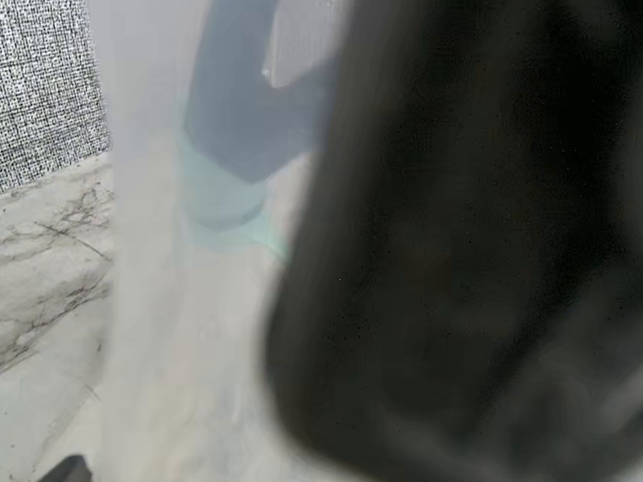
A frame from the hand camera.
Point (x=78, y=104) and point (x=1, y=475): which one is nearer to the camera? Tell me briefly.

It's point (x=1, y=475).

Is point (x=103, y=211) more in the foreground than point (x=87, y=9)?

yep

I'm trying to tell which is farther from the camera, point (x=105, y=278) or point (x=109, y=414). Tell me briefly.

It would be point (x=105, y=278).

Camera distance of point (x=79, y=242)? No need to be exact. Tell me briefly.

I'd say 43 cm.

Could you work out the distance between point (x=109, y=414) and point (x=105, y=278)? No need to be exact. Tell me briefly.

Roughly 12 cm in a straight line.

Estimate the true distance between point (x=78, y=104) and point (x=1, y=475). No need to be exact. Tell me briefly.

Just about 41 cm.

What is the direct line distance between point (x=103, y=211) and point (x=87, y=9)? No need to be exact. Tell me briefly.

~24 cm

